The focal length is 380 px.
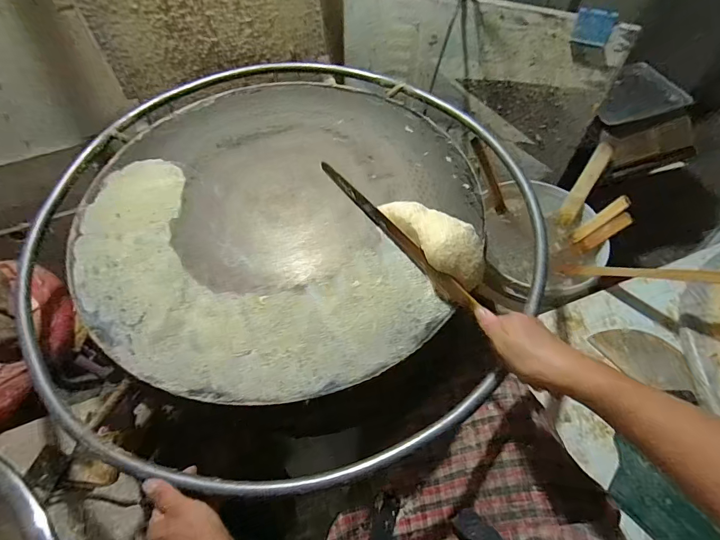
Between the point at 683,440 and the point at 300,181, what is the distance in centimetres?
56.4

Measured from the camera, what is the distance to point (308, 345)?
491 mm

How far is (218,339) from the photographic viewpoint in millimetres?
497

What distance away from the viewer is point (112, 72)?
79.5 cm

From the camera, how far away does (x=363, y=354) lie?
1.597 ft

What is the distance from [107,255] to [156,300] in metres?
0.12

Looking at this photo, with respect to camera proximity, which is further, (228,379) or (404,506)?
(404,506)

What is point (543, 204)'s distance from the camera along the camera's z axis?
880 millimetres

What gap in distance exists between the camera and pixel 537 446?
529mm

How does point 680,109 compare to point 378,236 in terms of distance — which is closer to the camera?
point 378,236

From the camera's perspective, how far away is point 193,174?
0.66 meters

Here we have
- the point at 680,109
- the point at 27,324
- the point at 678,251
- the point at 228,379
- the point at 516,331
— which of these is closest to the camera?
the point at 516,331

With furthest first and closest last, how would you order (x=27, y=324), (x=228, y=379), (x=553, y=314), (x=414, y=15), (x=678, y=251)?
1. (x=678, y=251)
2. (x=414, y=15)
3. (x=553, y=314)
4. (x=27, y=324)
5. (x=228, y=379)

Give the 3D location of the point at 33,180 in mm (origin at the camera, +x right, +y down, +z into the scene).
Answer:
(-821, -224, 966)

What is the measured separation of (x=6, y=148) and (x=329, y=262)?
890 mm

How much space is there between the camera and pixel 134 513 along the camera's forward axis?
582mm

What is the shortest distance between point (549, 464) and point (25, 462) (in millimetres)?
839

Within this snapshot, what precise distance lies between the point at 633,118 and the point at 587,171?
706mm

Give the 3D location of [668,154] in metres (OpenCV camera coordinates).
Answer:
(1.020, -0.382, 1.271)

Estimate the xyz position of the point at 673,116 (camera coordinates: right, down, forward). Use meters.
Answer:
(0.989, -0.484, 1.215)

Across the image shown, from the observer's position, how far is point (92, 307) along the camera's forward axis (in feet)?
1.73

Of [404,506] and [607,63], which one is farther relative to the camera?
[607,63]

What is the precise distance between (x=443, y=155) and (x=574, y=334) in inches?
15.62
